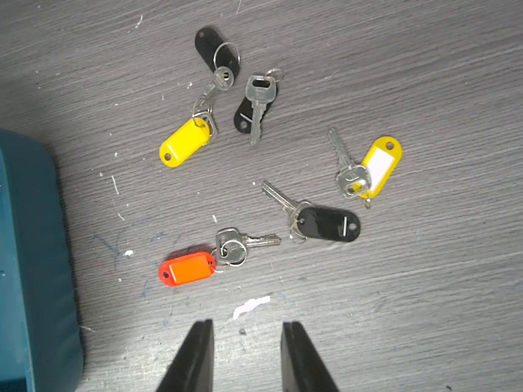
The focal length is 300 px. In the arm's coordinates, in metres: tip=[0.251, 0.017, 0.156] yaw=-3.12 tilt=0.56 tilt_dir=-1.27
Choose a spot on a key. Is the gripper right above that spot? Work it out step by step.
Key: at (260, 91)
Spot straight below the gripper: (289, 245)
Gap right in the image ≈ -0.023 m
Gap up in the image ≈ 0.118 m
Image right, in the arm's axes = (cos(yaw), sin(yaw)) = (cos(-3.12), sin(-3.12)) = (-1.000, -0.022)
Image up, in the arm's axes = (-sin(yaw), cos(yaw)) = (0.022, -1.000)
Move = gap right * image right + gap up * image up = -0.023 * (-1.000, -0.022) + 0.118 * (0.022, -1.000) = (0.026, -0.117) m
New position = tip + move = (0.251, 0.017) + (0.026, -0.117) = (0.277, -0.100) m
Distance to move = sqrt(0.026^2 + (-0.117)^2) = 0.120 m
Lined up (within 0.02 m)? 0.120 >= 0.02, so no
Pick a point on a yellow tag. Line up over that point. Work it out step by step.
Yellow tag: at (189, 139)
Spot straight below the gripper: (289, 245)
Gap right in the image ≈ -0.082 m
Gap up in the image ≈ 0.081 m
Image right, in the arm's axes = (cos(yaw), sin(yaw)) = (cos(-3.12), sin(-3.12)) = (-1.000, -0.022)
Image up, in the arm's axes = (-sin(yaw), cos(yaw)) = (0.022, -1.000)
Move = gap right * image right + gap up * image up = -0.082 * (-1.000, -0.022) + 0.081 * (0.022, -1.000) = (0.084, -0.079) m
New position = tip + move = (0.251, 0.017) + (0.084, -0.079) = (0.335, -0.062) m
Distance to move = sqrt(0.084^2 + (-0.079)^2) = 0.115 m
Lined up before moving (within 0.02 m)? 0.115 >= 0.02, so no
